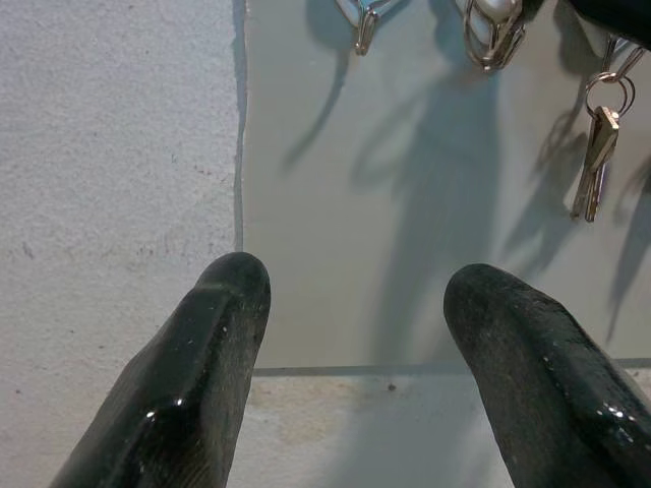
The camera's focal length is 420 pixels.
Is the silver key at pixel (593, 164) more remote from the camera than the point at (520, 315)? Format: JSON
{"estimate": true}
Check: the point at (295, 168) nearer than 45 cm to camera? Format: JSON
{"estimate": true}
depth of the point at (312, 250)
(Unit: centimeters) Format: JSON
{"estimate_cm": 20.1}
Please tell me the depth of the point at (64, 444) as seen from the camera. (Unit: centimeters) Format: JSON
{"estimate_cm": 22.5}
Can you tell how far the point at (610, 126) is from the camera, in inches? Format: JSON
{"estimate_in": 7.2}
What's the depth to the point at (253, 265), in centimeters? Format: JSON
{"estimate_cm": 9.3}
